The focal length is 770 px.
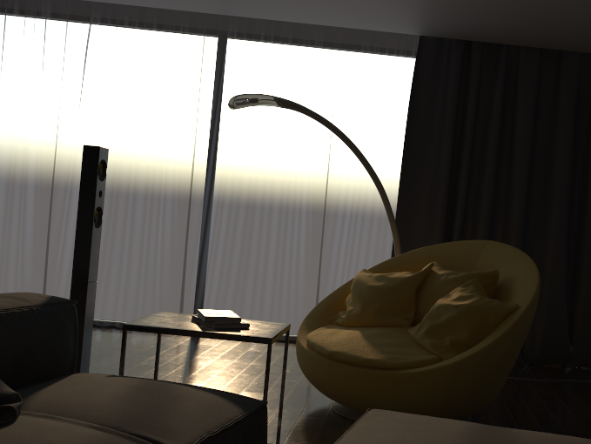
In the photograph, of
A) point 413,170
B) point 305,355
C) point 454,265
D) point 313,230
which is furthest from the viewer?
point 313,230

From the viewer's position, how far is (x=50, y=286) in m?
6.47

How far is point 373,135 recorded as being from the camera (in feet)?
20.8

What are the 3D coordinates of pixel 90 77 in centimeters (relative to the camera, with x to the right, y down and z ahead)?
(-163, -116, 640)

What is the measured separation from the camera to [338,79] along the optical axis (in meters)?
6.32

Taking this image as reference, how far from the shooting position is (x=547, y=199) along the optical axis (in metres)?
5.90

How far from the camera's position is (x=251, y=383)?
476 cm

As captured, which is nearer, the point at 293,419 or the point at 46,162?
the point at 293,419

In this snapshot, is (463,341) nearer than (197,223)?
Yes

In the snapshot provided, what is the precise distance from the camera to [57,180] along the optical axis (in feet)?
21.1

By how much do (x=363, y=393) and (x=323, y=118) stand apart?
193 cm

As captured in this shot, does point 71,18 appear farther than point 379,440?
Yes

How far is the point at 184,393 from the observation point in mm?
2620

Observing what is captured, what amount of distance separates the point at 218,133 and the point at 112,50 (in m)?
1.10

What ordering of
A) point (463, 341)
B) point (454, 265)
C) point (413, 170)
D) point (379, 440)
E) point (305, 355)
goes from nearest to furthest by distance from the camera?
point (379, 440), point (463, 341), point (305, 355), point (454, 265), point (413, 170)

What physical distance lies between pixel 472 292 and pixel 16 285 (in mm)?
4032

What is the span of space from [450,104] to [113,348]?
10.1 ft

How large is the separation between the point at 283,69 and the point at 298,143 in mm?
610

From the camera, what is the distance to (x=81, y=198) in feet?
11.1

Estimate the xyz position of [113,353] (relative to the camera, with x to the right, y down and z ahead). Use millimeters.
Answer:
(-1229, 894, 5412)

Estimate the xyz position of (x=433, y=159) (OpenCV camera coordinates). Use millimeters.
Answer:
(1078, -489, 5934)

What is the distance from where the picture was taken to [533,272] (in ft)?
13.2

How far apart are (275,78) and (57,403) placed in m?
4.40
